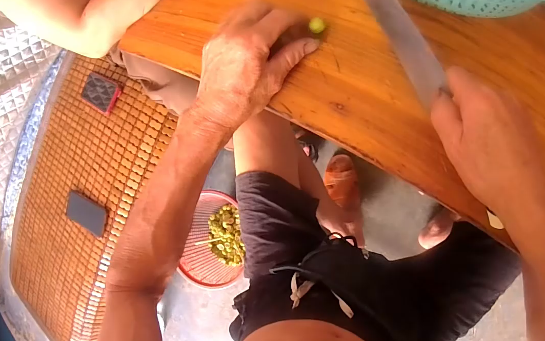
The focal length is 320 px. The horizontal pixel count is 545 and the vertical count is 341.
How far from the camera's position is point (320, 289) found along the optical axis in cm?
44.6

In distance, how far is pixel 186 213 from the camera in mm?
319

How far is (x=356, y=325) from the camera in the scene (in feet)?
1.286

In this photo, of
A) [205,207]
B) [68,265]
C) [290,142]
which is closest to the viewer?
[290,142]

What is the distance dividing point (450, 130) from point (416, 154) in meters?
0.062

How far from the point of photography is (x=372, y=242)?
2.838 feet

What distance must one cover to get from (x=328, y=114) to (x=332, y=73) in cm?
4.4

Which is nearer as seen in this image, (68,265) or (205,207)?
(68,265)

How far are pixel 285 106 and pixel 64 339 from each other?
0.967 metres

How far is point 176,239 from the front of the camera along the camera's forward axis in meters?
0.321

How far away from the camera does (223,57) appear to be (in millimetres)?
264

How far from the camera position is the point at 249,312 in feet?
1.605

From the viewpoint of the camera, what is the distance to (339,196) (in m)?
0.881

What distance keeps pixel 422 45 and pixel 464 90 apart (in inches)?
2.40

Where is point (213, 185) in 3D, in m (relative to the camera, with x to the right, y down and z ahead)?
(-0.201, 0.049, 1.071)

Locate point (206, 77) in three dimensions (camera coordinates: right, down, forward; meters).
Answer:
(-0.062, -0.089, 0.284)

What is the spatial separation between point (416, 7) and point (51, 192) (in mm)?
957

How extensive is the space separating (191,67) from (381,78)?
0.211m

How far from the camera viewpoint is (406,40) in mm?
242

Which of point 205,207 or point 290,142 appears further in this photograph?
point 205,207

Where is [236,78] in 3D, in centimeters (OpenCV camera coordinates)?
(-3.2, -8.1, 26.8)

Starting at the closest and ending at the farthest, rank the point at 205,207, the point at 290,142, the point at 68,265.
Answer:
the point at 290,142 → the point at 68,265 → the point at 205,207
